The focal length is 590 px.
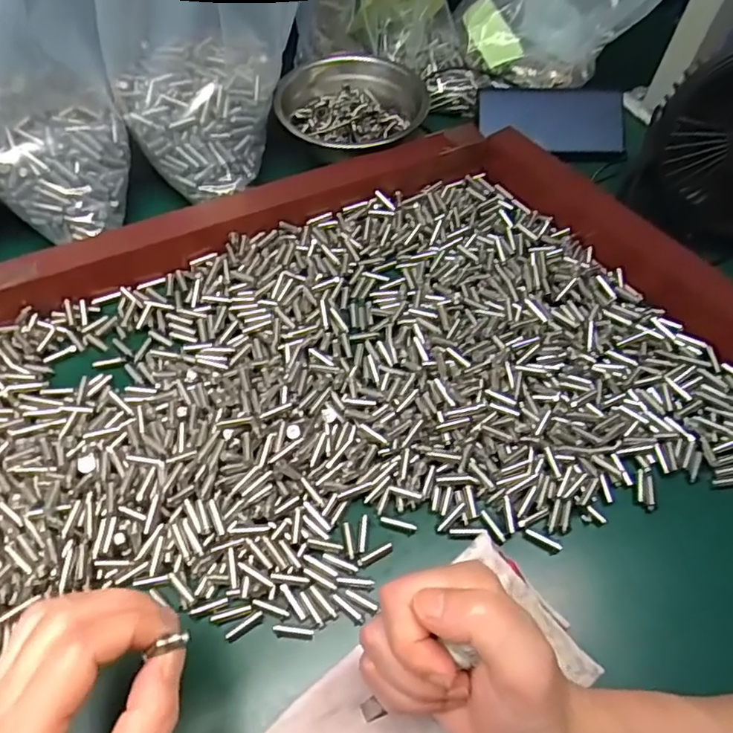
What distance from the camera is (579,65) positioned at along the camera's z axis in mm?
543

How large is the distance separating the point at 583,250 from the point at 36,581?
417 millimetres

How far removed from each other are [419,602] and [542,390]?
0.637 feet

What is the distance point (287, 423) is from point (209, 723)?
6.49 inches

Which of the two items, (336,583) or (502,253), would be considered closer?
(336,583)

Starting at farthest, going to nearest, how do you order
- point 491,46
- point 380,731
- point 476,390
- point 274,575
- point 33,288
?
point 491,46, point 33,288, point 476,390, point 274,575, point 380,731

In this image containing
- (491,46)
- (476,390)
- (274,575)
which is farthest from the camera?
(491,46)

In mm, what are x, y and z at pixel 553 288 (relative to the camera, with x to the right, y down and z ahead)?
(136, -56, 428)

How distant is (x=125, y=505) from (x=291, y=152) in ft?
1.159

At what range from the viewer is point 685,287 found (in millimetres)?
418

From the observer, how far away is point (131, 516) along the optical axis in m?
0.325

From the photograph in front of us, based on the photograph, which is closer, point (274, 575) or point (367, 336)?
point (274, 575)

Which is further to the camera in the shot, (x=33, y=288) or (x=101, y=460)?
(x=33, y=288)

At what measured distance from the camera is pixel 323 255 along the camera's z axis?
44.6 cm

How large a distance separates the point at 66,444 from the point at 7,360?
0.293ft

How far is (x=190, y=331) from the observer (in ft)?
1.360

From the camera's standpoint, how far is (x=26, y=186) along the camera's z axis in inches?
16.35

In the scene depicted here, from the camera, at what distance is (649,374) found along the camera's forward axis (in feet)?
1.259

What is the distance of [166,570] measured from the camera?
322mm

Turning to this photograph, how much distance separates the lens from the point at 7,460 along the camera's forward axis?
0.345 m

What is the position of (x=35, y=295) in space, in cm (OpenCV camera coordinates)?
(-23.4, -5.0, 41.7)

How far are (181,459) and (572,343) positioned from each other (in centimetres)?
26.5

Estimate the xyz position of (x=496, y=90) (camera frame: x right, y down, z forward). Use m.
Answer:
(0.117, -0.248, 0.530)
